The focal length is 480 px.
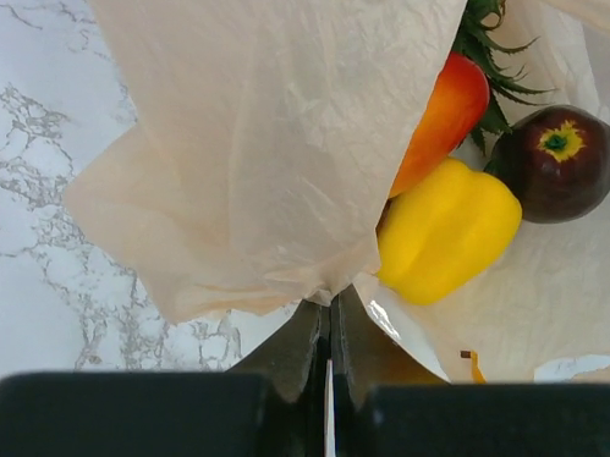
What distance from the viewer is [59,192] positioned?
0.318 m

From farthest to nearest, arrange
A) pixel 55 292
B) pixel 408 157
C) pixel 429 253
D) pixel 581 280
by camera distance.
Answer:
pixel 581 280 > pixel 55 292 > pixel 429 253 > pixel 408 157

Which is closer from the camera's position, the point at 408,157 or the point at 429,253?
the point at 408,157

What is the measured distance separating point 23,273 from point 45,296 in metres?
0.020

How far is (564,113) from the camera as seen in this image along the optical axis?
0.272 metres

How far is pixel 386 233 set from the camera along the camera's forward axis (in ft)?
0.921

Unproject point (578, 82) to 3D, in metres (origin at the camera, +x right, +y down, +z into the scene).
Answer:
(0.195, -0.104, 0.327)

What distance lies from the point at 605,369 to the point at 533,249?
94mm

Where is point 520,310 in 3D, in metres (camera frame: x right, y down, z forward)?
(0.149, 0.057, 0.322)

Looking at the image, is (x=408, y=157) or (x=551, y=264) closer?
(x=408, y=157)

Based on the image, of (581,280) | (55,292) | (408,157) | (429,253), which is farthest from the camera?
(581,280)

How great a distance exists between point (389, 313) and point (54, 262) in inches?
8.42

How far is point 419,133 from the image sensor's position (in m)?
0.249

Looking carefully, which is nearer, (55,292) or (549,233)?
(55,292)

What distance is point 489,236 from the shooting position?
0.267m

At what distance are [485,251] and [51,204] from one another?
27.2cm

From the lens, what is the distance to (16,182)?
1.044 ft

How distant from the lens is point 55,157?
1.062 ft

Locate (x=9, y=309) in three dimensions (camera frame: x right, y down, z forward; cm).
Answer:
(-18.0, 4.9, 30.1)

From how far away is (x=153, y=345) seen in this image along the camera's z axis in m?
0.302

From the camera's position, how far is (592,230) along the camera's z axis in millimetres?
338

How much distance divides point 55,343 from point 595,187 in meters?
0.336

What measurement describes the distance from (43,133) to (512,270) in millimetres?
333
